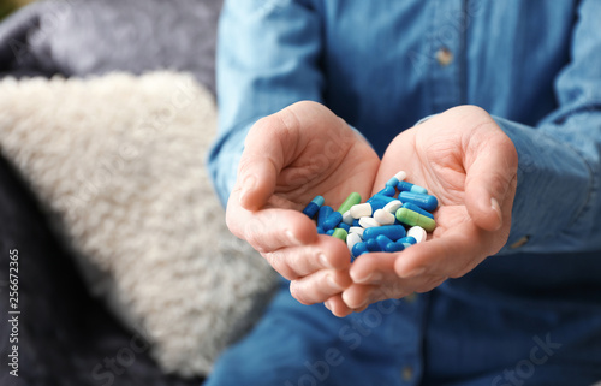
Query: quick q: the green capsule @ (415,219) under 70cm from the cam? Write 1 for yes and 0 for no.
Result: 1
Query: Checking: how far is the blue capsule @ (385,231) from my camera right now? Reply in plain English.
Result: The z-distance from the camera to the blue capsule @ (385,231) is 44.1cm.
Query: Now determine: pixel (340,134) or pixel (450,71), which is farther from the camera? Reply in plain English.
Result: Between pixel (340,134) and pixel (450,71), the object deeper in the scene is pixel (450,71).
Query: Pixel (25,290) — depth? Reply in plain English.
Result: The scene depth at pixel (25,290) is 60.5cm.
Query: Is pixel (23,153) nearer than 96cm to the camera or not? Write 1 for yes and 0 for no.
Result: 1
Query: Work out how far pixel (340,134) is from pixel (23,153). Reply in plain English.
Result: Pixel (340,134) and pixel (23,153) sit about 30.1cm from each other.
